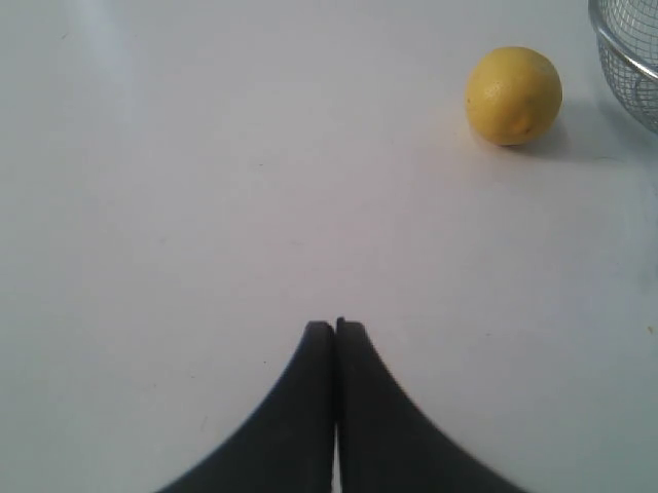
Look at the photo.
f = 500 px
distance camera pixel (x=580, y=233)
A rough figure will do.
Looks like 28 centimetres.
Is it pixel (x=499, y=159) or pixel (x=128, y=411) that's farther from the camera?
Pixel (x=499, y=159) is deeper.
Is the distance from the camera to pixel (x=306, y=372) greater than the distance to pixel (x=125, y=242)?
No.
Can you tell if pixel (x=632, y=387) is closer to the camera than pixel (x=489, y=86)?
Yes.
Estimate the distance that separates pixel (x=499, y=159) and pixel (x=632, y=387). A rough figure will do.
~15 centimetres
